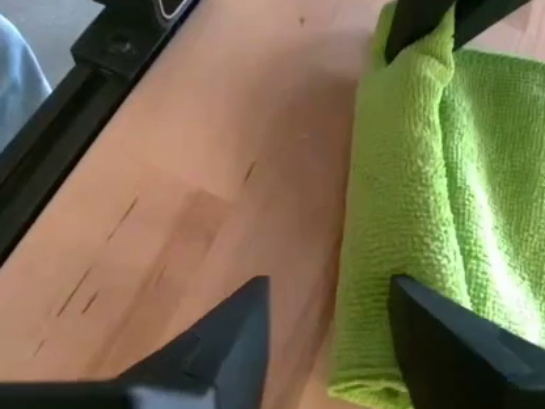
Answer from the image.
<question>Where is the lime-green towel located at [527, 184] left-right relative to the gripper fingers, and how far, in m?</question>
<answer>Right by 0.072 metres</answer>
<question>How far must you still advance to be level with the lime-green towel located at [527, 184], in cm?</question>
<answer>Approximately 4.7 centimetres</answer>
